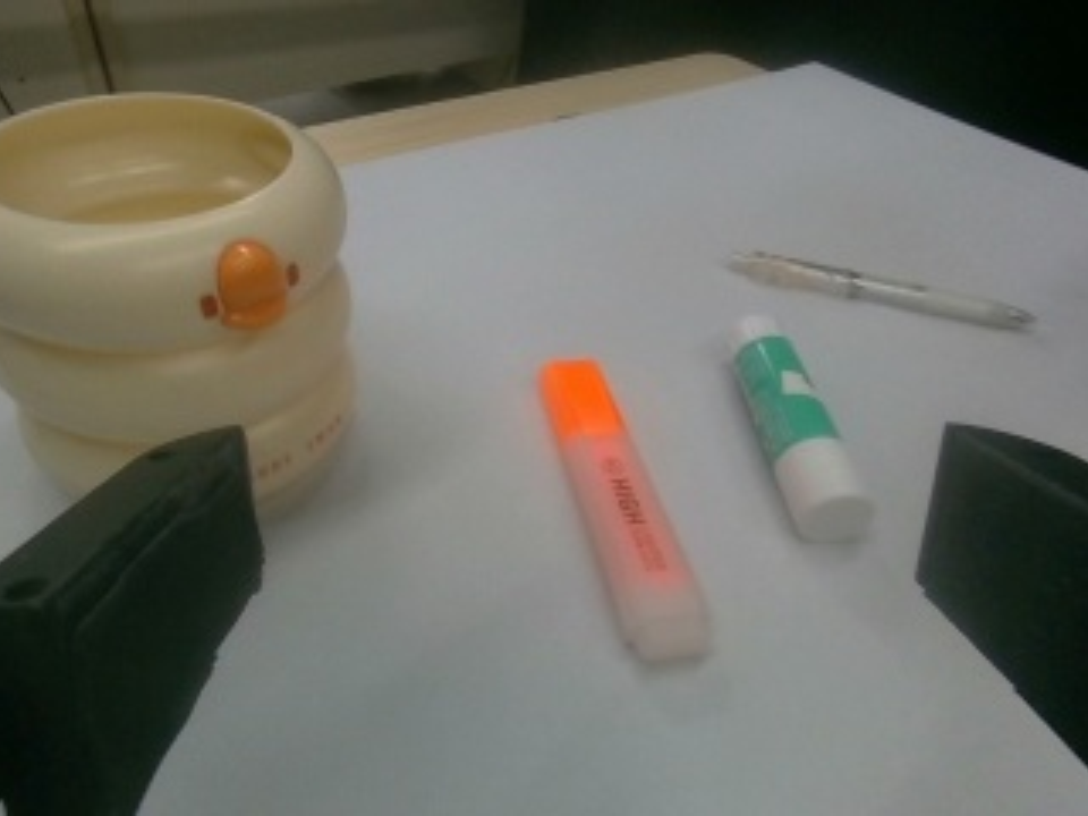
In this image, the depth of the orange highlighter is roughly 212 millimetres.
To grasp the orange highlighter, the gripper must open about 23 millimetres.
The vector from the orange highlighter at pixel x=654, y=589 to the pen at pixel x=780, y=270 has a length of 211 millimetres.
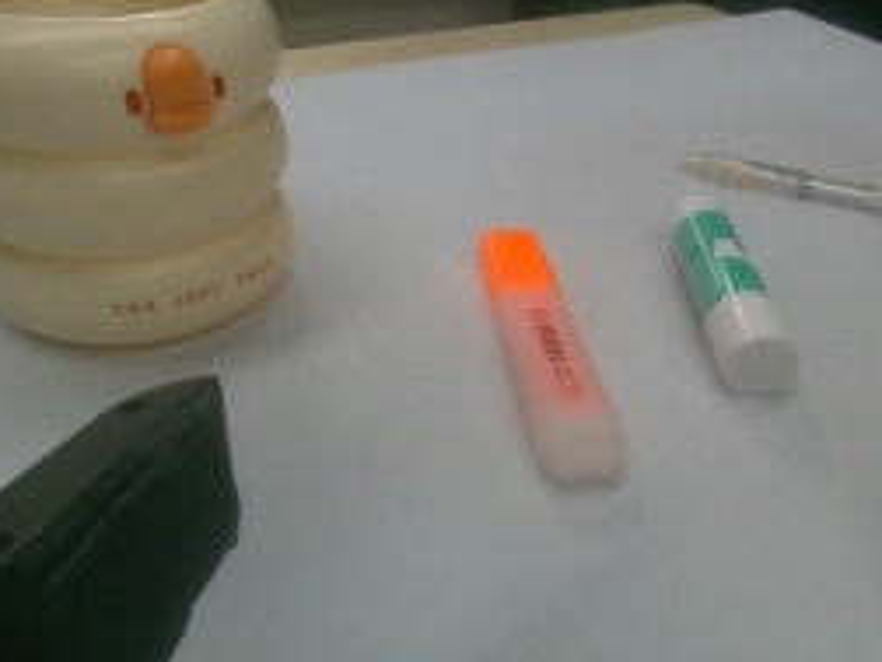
In this image, the depth of the pen at pixel x=729, y=173 is roughly 375 millimetres.
The vector from the pen at pixel x=729, y=173 to the orange highlighter at pixel x=561, y=397 has a length of 204 millimetres.
